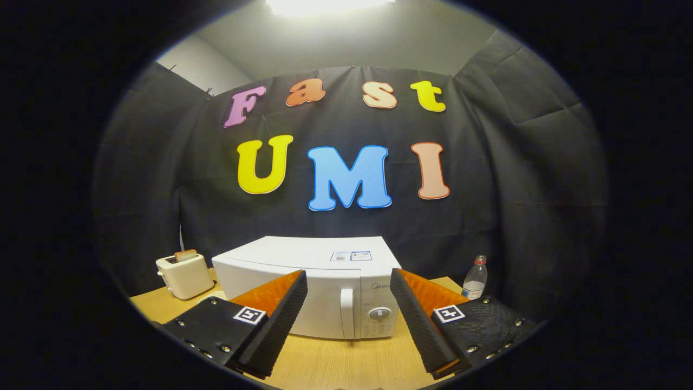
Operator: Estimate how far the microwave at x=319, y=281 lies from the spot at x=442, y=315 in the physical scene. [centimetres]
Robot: 23.3 centimetres
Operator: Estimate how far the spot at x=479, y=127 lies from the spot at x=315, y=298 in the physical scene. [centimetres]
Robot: 103.4 centimetres
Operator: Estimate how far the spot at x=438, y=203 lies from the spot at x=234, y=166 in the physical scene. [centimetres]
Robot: 97.9 centimetres
